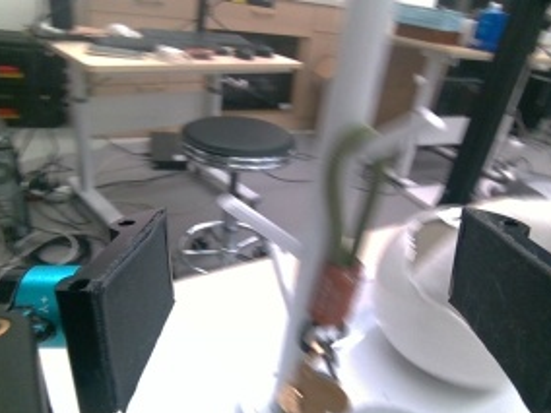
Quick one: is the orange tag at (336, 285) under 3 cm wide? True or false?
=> true
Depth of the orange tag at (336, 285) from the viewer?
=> It's roughly 7.9 in from the lens.
